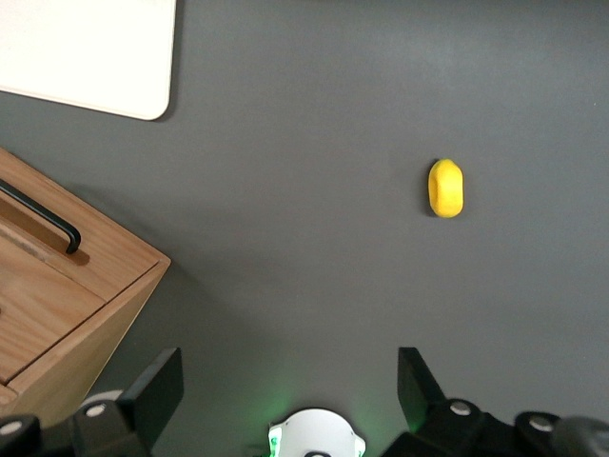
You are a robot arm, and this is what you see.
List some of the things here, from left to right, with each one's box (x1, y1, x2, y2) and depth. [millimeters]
wooden drawer cabinet: [0, 149, 169, 427]; 400 mm
white board: [0, 0, 176, 120]; 520 mm
yellow oval object: [428, 159, 463, 218]; 504 mm

